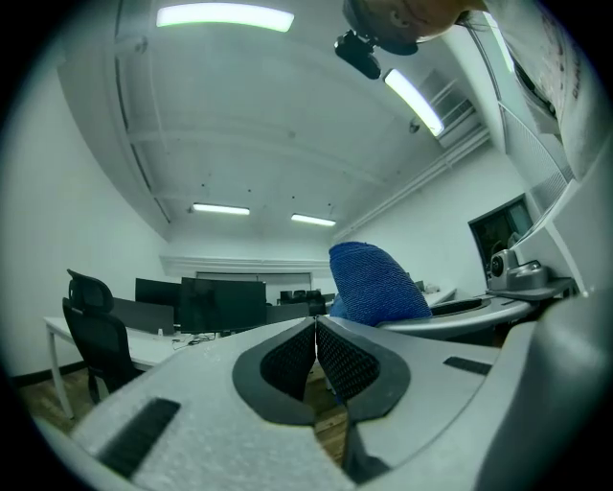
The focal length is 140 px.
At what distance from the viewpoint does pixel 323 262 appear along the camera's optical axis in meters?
4.60

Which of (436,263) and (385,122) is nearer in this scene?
(385,122)

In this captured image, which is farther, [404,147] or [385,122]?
[404,147]

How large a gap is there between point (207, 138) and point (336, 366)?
3012 millimetres

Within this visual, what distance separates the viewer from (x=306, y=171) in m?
2.84

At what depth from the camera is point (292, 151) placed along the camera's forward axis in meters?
2.33

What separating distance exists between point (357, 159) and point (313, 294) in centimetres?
297.0

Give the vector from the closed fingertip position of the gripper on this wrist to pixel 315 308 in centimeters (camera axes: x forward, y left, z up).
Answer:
(280.2, -9.1, -127.9)

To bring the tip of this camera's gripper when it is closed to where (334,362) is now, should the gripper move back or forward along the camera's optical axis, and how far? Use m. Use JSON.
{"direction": "back", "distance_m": 0.030}

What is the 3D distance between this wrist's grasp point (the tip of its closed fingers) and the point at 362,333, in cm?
3.9

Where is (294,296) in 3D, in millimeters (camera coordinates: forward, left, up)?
(3469, 406, -1282)

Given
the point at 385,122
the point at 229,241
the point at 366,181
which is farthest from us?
the point at 229,241

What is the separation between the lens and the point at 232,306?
92.5cm

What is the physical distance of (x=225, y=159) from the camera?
2.29 meters

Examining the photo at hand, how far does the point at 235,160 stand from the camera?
2.36 metres

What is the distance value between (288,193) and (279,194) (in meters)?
0.23

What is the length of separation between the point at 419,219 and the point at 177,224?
6.14 metres

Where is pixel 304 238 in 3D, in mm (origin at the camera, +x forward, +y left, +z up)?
(4701, 221, 227)

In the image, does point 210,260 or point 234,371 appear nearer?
point 234,371

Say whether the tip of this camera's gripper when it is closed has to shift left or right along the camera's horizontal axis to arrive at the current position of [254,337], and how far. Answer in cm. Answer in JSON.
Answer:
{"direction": "left", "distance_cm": 4.2}

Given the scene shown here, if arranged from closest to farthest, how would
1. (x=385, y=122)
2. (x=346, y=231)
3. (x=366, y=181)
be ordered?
(x=385, y=122), (x=366, y=181), (x=346, y=231)

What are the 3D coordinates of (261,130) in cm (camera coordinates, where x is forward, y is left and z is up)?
(193.2, 81.2, 186.5)

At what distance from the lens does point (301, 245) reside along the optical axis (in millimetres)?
4593

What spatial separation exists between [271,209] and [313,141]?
2.09 metres

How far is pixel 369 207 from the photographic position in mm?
3810

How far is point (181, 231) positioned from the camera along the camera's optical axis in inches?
129.62

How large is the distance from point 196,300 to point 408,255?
3.50m
